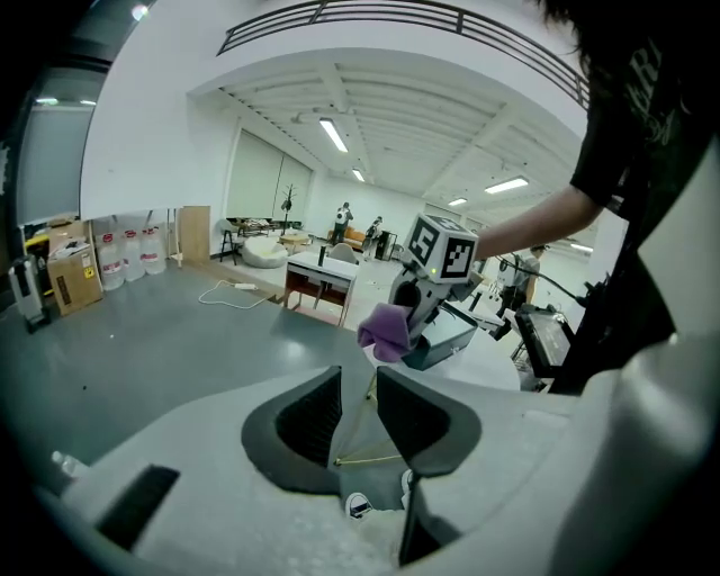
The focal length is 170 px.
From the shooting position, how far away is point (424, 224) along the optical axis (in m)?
0.214

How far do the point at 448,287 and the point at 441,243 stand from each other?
67mm

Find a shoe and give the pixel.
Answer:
[358,506]

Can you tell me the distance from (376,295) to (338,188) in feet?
13.308

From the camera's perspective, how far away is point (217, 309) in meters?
1.175

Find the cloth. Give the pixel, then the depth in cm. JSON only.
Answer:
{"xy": [387, 330], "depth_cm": 24.4}

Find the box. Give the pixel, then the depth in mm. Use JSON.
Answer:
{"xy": [450, 343], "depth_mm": 342}

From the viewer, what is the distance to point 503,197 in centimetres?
314.8

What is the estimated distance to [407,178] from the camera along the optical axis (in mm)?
4405

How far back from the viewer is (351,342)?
132.4cm

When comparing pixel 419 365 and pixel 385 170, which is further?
pixel 385 170

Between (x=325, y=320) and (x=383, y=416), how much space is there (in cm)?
174.5

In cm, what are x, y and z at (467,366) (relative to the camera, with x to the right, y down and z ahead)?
(26.7, 20.5, 35.5)

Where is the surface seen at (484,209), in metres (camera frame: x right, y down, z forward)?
(3.595, -2.143, 4.032)

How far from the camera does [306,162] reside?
437.0 centimetres

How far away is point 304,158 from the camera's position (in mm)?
4195

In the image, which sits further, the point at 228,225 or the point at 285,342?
the point at 228,225

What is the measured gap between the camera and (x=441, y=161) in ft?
9.330

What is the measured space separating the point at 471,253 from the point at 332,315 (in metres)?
1.815

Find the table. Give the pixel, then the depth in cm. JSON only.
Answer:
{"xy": [495, 360], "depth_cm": 39.1}

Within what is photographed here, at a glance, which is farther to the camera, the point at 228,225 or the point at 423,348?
the point at 228,225
